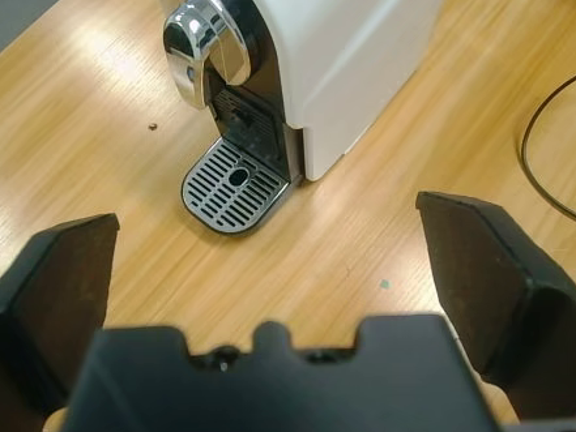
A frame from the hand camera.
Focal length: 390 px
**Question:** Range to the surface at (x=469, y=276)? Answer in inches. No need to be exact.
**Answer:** 4 in

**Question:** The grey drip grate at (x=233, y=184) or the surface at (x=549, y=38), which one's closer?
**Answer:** the grey drip grate at (x=233, y=184)

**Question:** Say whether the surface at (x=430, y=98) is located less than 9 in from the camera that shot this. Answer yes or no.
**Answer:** no

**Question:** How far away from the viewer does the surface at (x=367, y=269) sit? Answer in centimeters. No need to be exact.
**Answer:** 34 cm

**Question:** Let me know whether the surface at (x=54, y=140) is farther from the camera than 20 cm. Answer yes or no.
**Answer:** yes

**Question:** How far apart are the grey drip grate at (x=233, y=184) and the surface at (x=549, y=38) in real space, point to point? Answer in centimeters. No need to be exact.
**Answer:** 35 cm

